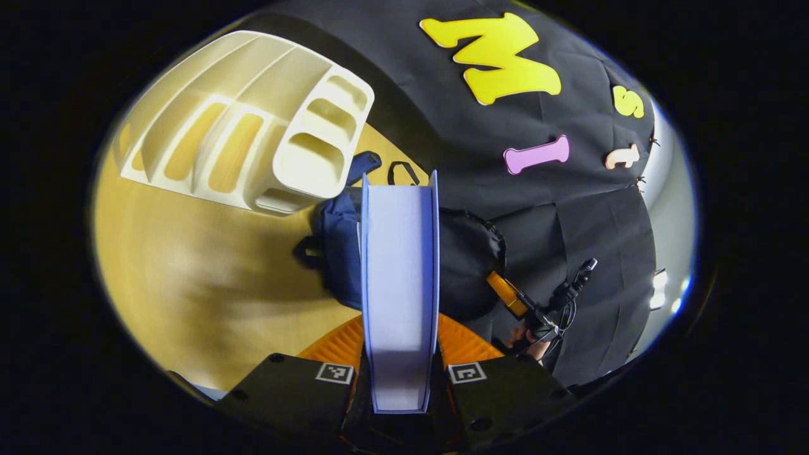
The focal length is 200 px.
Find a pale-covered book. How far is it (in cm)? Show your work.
Location: (399, 278)
Endpoints: (361, 294), (438, 292)
Span in the image = sqrt((438 - 361)^2 + (294 - 292)^2) = 77 px
True span: about 4.0 cm
Distance = focal length * true span / span in the image = 200 * 4.0 / 77 = 10.4 cm
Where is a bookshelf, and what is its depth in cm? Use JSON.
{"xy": [252, 126], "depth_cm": 21.1}
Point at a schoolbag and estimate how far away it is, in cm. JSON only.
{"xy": [468, 265], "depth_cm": 35.8}
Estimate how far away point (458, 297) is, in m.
0.360
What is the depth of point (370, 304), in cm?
9.8
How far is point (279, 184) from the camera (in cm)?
16.6
